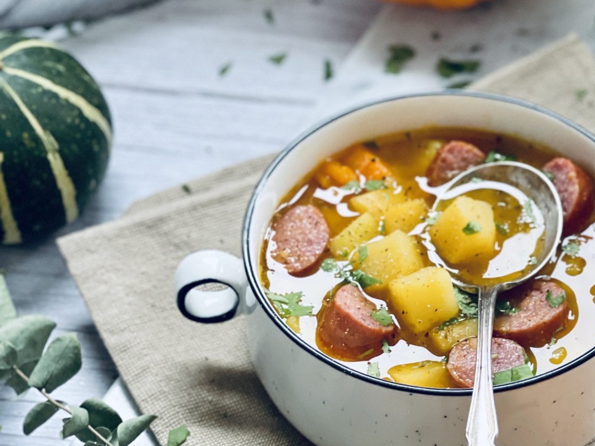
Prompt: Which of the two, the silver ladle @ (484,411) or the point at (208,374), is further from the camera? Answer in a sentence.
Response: Of the silver ladle @ (484,411) and the point at (208,374), the one sitting further away is the point at (208,374).

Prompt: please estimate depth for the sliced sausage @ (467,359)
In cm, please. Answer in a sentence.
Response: The depth of the sliced sausage @ (467,359) is 60.7 centimetres.

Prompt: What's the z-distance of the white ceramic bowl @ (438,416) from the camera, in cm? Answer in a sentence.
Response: The estimated depth of the white ceramic bowl @ (438,416) from the camera is 58.8 centimetres.

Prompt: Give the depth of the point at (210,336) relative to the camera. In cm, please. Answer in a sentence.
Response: Looking through the camera, the point at (210,336) is about 68.1 centimetres away.

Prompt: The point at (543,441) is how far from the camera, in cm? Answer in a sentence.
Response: The point at (543,441) lies at roughly 61.2 centimetres from the camera.

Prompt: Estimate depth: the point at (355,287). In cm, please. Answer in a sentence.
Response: The depth of the point at (355,287) is 63.3 centimetres.

